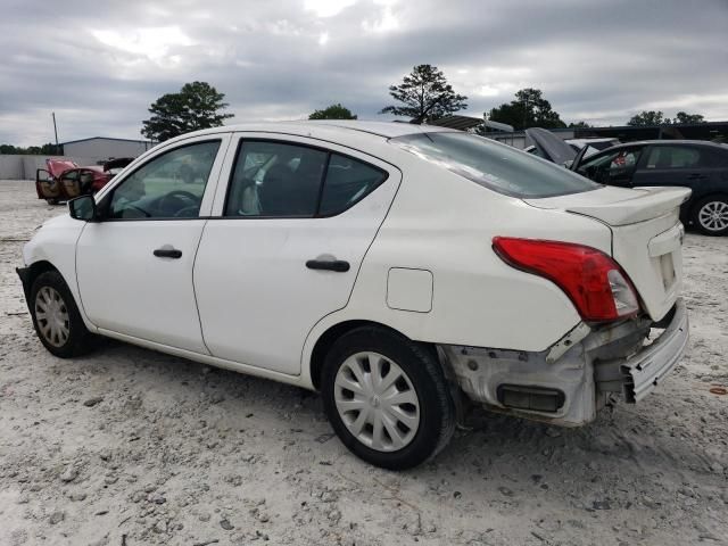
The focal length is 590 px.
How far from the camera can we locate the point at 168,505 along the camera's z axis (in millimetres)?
2527

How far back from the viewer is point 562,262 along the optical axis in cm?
216

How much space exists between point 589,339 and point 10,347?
427cm

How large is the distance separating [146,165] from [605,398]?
9.57 feet

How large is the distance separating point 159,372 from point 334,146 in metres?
2.13

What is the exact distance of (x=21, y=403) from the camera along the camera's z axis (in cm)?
356

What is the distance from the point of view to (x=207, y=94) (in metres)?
74.4

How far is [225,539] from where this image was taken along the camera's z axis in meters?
2.31

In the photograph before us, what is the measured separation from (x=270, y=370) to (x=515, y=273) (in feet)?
4.64

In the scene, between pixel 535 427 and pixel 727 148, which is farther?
pixel 727 148

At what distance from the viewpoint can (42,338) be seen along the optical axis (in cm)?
429

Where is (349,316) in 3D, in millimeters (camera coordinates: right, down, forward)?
(-63, 195, 2623)

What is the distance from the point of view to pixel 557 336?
2.18 metres

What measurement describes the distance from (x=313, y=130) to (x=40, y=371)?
2.64 meters

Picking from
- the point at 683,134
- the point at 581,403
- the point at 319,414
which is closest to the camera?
the point at 581,403

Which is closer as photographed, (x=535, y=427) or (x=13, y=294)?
(x=535, y=427)

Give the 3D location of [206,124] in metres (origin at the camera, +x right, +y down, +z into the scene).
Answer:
(-19.21, -18.10, 71.75)

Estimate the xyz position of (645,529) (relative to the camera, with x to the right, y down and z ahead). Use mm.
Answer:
(1114, 1015, 2328)

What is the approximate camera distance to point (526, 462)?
286 centimetres

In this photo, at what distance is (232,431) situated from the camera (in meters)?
3.17

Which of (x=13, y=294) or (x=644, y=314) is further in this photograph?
(x=13, y=294)

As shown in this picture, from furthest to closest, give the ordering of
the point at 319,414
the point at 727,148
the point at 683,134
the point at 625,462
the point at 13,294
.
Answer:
the point at 683,134
the point at 727,148
the point at 13,294
the point at 319,414
the point at 625,462

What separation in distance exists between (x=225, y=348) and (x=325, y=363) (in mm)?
655
